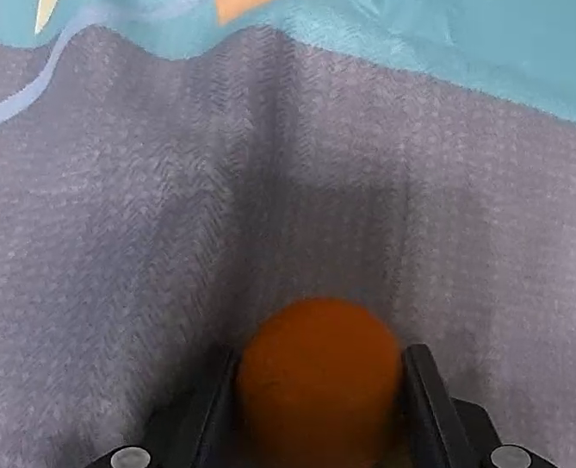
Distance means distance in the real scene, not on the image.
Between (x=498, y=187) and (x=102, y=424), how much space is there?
0.135 metres

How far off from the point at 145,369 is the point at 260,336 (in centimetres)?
2.6

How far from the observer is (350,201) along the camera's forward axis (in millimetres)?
157

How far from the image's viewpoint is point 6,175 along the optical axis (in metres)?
0.150

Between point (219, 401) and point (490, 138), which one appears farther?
point (490, 138)

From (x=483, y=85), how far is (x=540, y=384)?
0.100 meters

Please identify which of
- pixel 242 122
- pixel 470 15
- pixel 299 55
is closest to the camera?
pixel 242 122

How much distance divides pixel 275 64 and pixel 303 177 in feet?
0.117

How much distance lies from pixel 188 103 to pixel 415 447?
10.7 cm

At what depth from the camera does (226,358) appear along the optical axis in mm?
112

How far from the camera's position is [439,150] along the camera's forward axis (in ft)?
0.531

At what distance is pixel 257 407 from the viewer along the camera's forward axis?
0.101 m

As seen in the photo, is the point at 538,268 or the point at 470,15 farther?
the point at 470,15

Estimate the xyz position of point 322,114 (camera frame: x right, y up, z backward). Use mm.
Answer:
(10, 36, -159)

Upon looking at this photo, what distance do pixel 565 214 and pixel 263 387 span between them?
0.123 metres

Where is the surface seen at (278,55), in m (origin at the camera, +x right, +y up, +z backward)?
(-0.003, 0.054, -0.156)

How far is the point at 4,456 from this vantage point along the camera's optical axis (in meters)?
0.101

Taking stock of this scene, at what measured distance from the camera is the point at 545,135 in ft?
0.541

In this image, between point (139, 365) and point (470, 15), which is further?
point (470, 15)

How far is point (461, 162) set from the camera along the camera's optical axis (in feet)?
0.532

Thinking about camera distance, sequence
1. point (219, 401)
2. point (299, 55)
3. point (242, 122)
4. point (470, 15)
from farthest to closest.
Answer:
point (470, 15)
point (299, 55)
point (242, 122)
point (219, 401)

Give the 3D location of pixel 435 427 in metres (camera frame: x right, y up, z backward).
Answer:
(0.025, -0.034, -0.087)

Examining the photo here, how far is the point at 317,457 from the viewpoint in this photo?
10.1cm
